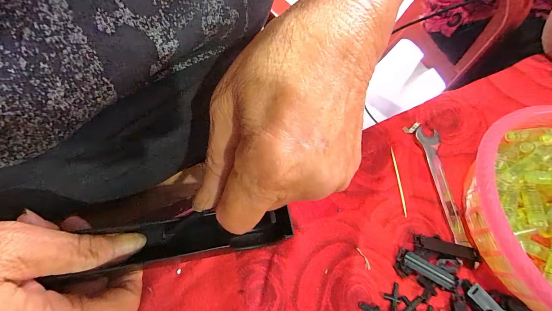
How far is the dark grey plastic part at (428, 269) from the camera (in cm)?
19.2
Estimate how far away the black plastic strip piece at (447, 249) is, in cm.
20.0
